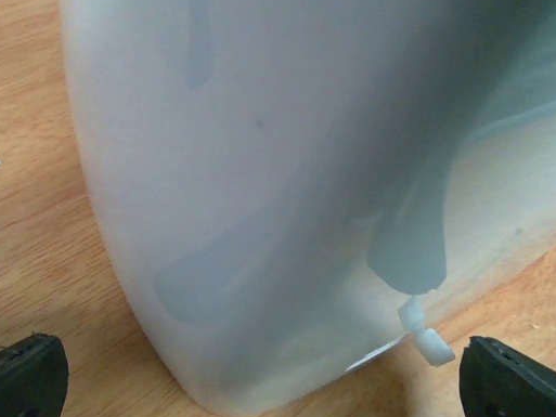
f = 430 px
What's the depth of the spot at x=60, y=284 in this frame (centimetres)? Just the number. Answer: 11.2
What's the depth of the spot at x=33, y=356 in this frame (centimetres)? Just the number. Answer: 8.1
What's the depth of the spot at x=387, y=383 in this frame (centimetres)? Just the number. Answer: 11.2
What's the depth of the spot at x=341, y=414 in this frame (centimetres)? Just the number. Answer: 10.7
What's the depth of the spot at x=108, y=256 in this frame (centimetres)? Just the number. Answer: 11.8
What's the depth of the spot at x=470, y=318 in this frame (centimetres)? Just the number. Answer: 12.3
